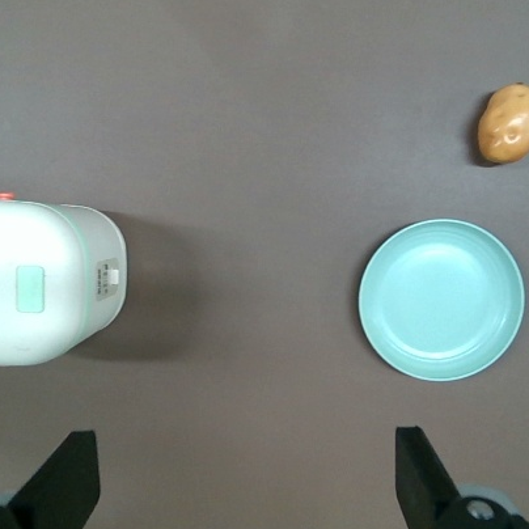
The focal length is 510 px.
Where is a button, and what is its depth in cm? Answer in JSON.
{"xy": [30, 290], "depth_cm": 47.0}
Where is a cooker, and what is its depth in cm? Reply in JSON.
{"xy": [4, 280], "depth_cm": 47.0}
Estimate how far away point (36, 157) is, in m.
0.650
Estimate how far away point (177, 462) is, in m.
0.670
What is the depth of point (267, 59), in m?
0.626
